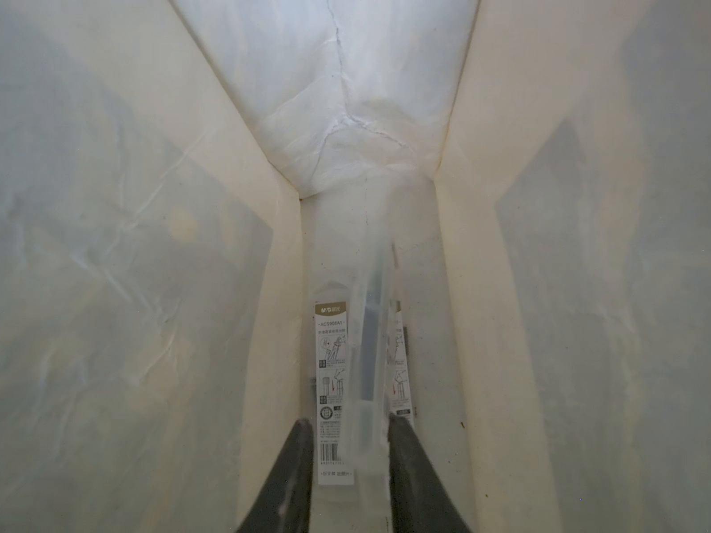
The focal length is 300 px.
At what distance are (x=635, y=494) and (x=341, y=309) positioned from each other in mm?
164

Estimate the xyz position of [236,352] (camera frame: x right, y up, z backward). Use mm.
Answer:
(-64, -43, -158)

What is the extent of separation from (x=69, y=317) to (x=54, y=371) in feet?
0.045

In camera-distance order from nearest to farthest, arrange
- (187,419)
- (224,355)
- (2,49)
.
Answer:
(2,49)
(187,419)
(224,355)

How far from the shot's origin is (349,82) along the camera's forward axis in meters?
0.171

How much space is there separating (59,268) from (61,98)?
4.2cm

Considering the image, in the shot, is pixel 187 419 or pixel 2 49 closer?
pixel 2 49

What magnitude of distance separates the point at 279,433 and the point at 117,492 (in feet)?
0.334

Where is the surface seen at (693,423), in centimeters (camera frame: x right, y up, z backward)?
(9.1, -4.0, -8.2)

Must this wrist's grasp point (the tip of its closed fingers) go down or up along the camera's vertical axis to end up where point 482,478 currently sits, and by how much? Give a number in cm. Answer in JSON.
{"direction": "down", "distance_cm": 6.4}

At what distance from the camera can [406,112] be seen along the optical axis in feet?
0.592

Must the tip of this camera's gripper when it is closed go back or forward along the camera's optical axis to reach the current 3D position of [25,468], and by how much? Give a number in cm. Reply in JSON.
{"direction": "back", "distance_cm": 2.0}

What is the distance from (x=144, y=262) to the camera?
10.3 cm

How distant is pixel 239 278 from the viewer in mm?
157

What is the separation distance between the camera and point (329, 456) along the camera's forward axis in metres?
0.197

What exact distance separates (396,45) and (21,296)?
16.4 centimetres

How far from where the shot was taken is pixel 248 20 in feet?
0.426

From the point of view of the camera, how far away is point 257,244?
0.578ft

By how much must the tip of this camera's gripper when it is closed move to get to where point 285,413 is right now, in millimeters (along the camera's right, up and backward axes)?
(-45, -41, -102)

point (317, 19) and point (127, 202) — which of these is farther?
point (317, 19)

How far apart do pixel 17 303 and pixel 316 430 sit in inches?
6.87

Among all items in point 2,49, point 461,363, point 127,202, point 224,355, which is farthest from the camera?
point 461,363

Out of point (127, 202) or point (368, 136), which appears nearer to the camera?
point (127, 202)

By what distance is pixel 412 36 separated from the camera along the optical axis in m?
0.138

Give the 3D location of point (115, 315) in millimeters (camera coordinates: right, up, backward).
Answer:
(-77, -15, -94)

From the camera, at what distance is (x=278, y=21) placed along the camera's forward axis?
13.5cm

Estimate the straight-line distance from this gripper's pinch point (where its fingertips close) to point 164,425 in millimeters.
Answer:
77
